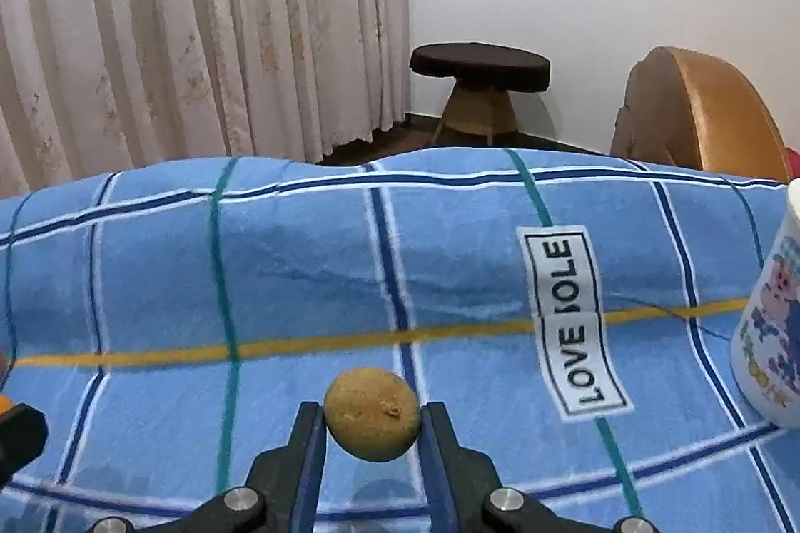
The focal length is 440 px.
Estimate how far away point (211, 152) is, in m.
1.217
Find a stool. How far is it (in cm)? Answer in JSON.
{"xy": [484, 70], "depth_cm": 151.3}
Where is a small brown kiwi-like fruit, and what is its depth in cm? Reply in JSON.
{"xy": [369, 404], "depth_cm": 11.0}
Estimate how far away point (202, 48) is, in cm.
101.7
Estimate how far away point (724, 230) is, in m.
0.190
